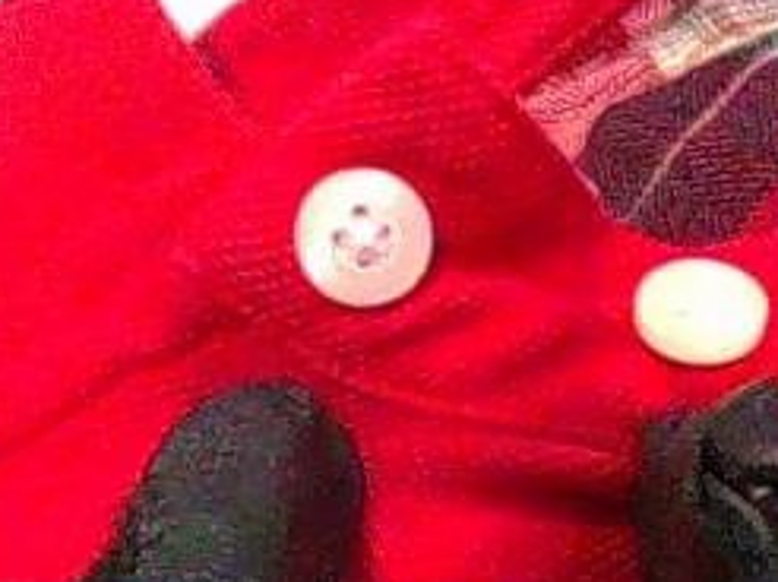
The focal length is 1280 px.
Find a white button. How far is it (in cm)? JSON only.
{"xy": [358, 229], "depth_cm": 10.7}
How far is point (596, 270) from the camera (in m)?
0.110
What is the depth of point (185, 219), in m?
0.124
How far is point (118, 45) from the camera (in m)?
0.132
